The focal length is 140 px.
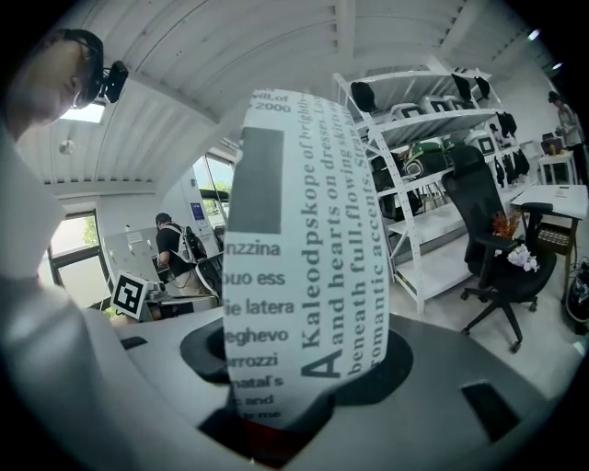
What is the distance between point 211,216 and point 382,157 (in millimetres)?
4329

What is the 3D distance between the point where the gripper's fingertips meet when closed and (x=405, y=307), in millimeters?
1497

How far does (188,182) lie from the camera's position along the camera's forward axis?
299.0cm

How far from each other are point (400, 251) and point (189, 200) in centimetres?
425.2

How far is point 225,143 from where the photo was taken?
4.64 metres

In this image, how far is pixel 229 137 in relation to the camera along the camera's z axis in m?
4.72

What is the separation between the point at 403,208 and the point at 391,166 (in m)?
0.28

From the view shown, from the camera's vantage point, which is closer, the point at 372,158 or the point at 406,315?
the point at 406,315

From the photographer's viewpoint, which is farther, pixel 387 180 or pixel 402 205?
pixel 387 180

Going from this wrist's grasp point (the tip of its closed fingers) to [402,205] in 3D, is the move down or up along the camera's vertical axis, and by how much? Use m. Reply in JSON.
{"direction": "up", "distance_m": 0.242}

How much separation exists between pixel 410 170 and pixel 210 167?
558.6 cm

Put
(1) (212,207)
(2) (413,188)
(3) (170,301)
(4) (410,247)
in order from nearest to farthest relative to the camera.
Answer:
(3) (170,301) → (2) (413,188) → (4) (410,247) → (1) (212,207)

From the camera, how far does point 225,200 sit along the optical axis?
466.5cm

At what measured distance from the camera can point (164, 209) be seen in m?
2.20

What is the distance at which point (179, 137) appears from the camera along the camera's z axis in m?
1.46

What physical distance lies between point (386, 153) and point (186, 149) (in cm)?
255.1

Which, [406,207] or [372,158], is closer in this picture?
[406,207]

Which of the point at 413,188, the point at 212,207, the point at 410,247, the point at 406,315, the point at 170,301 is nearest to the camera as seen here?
the point at 170,301

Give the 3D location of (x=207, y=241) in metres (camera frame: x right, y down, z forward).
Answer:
(-2.108, 0.175, 3.105)

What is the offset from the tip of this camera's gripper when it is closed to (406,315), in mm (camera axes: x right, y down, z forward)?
(984, 655, 799)

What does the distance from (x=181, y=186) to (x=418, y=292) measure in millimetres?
4481

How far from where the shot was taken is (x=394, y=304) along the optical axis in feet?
3.62

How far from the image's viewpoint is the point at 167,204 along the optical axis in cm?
230.3

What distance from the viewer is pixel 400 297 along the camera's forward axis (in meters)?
1.13

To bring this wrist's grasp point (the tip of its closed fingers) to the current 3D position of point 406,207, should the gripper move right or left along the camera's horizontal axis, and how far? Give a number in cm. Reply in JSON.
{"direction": "right", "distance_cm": 74.1}

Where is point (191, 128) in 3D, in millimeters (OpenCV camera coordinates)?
(-1473, -1542, 1456)

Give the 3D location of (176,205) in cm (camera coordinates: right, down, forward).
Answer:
(-259.5, -63.8, 251.9)
